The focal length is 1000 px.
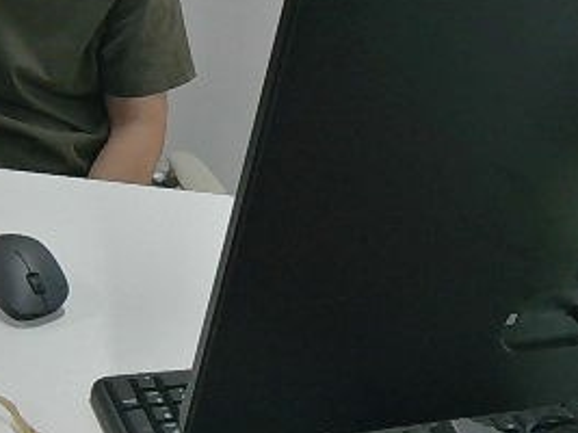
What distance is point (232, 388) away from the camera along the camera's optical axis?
507 millimetres

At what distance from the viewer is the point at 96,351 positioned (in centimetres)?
79.6

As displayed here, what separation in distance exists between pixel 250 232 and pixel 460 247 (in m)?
0.12

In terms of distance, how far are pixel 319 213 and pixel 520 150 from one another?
0.348 feet

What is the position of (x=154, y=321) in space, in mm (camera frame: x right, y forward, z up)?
(-114, 851, -90)

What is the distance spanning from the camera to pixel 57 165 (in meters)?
1.26

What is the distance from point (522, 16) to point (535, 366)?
23.0 centimetres

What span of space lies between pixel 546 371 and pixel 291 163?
0.794ft

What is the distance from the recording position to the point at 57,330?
812 millimetres

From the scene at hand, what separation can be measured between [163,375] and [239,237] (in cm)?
32.8

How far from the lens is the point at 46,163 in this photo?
1257 millimetres

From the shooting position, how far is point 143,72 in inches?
50.37

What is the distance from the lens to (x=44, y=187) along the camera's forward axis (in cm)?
103.3

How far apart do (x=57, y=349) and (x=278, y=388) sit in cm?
32.4

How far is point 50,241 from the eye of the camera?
937 mm

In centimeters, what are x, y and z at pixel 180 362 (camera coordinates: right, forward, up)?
(-8.7, 80.7, -11.8)

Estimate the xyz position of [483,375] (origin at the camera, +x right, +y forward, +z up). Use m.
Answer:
(0.112, 0.569, -0.092)

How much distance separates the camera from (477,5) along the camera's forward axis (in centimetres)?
43.3
